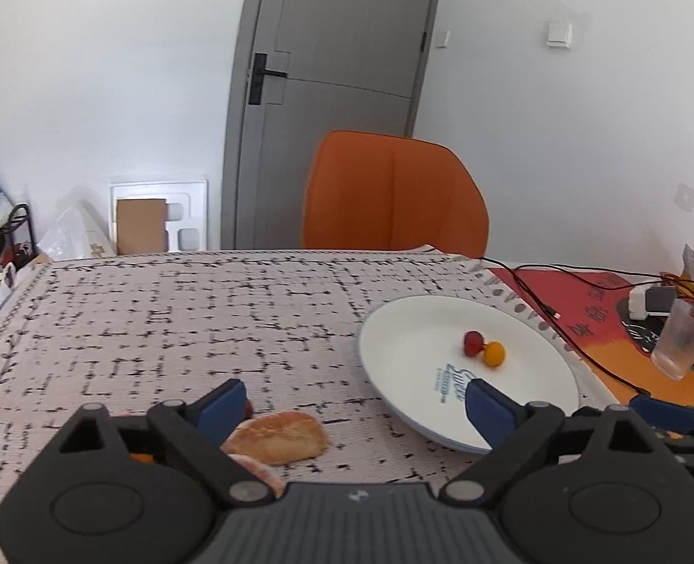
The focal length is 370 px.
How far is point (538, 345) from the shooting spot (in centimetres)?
33.8

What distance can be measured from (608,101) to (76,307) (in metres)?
1.198

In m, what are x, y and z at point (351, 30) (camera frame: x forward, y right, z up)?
(1.395, 0.014, 1.145)

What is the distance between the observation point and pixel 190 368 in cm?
28.2

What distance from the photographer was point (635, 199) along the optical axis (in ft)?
2.292

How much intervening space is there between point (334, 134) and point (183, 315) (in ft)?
1.792

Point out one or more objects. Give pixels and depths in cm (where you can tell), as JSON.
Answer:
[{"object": "peeled orange segment", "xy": [494, 354], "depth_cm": 33.7}, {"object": "plastic cup", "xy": [683, 344]}, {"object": "orange chair", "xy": [394, 193], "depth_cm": 84.7}, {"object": "small red fruit", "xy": [471, 343], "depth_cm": 34.7}, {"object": "white plate", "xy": [411, 332], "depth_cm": 35.7}, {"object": "patterned tablecloth", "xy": [163, 322], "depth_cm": 33.4}]

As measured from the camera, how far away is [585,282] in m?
0.635

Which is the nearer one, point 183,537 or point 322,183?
point 183,537

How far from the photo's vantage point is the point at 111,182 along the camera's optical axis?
138.7 cm

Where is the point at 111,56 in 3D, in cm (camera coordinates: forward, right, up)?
(111.7, -101.4, 97.6)

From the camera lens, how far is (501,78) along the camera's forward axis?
1.111 metres

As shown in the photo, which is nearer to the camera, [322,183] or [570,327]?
[570,327]

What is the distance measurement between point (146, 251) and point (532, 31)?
5.927 feet

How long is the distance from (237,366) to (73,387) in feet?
0.487

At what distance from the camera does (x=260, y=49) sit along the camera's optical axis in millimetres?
1327

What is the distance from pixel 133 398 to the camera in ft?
0.792

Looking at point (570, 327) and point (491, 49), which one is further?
point (491, 49)
